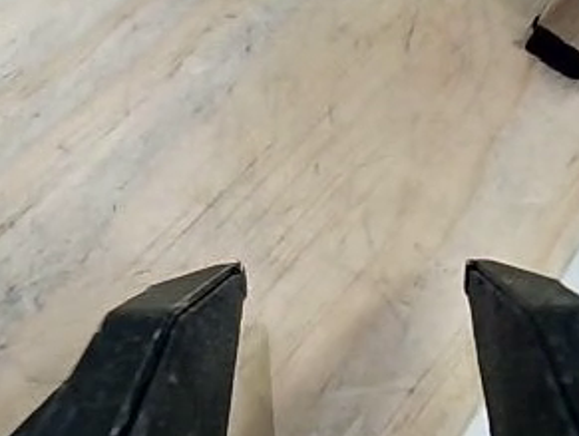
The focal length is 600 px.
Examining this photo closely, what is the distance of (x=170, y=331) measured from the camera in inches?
2.84

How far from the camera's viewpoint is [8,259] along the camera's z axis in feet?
0.413

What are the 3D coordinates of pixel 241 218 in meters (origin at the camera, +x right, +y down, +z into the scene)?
(-0.010, 0.000, 0.127)

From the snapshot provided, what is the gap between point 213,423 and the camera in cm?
8.2

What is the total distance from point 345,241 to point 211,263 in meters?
0.027

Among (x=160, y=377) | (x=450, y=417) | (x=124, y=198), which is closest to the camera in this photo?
(x=160, y=377)

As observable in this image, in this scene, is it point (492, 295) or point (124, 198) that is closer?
point (492, 295)

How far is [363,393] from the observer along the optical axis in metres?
0.108

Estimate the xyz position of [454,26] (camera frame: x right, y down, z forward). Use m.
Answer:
(0.040, -0.046, 0.143)

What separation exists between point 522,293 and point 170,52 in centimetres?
10.4

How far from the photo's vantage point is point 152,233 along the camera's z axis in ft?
0.416

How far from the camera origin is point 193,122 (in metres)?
0.139

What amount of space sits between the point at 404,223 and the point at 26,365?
0.076m

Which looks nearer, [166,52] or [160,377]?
[160,377]

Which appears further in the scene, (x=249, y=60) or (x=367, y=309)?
(x=249, y=60)

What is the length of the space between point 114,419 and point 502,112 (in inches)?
4.14

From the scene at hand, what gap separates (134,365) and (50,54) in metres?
0.104

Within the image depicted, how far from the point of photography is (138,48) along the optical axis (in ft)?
0.487

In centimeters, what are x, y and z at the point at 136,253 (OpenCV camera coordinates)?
(-3.0, 0.7, 12.5)

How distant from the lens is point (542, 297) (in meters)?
0.074

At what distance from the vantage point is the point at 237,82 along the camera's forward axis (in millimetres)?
142

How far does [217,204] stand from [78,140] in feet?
0.113

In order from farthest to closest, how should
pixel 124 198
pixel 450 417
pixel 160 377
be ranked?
1. pixel 124 198
2. pixel 450 417
3. pixel 160 377
